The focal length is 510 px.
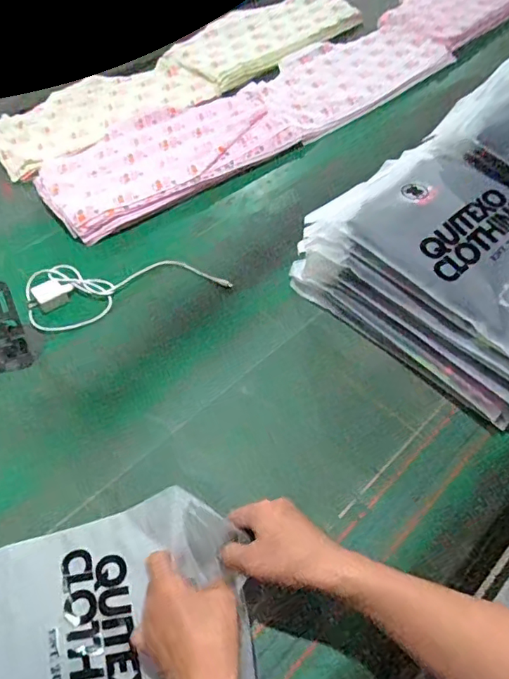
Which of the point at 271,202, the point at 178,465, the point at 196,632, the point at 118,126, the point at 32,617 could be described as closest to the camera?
the point at 196,632

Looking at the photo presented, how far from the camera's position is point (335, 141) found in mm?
1054

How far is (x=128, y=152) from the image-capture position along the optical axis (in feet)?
3.23

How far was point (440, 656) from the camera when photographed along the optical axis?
383 millimetres

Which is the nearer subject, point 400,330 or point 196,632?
point 196,632

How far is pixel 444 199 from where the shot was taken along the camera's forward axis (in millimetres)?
673

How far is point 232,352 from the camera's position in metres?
0.70

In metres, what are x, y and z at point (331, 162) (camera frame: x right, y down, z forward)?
(0.155, -0.356, 1.022)

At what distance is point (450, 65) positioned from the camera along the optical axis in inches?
47.74

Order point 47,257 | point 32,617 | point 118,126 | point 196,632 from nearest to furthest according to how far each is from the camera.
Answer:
point 196,632 → point 32,617 → point 47,257 → point 118,126

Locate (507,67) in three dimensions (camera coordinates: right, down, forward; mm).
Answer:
(391, -420, 784)

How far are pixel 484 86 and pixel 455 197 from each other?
0.765 ft

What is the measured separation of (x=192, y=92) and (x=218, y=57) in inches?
5.22

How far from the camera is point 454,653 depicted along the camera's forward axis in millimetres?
377

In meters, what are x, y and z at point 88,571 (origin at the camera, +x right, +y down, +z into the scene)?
(-0.177, 0.248, 0.544)

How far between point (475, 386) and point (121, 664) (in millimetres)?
489

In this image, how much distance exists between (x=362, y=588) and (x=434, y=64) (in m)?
1.21

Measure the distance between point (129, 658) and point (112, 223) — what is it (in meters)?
0.65

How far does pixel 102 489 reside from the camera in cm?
59.1

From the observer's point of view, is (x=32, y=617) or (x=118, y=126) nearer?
(x=32, y=617)

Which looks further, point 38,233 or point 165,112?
point 165,112

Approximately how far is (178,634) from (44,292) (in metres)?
0.55

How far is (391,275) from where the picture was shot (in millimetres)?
636
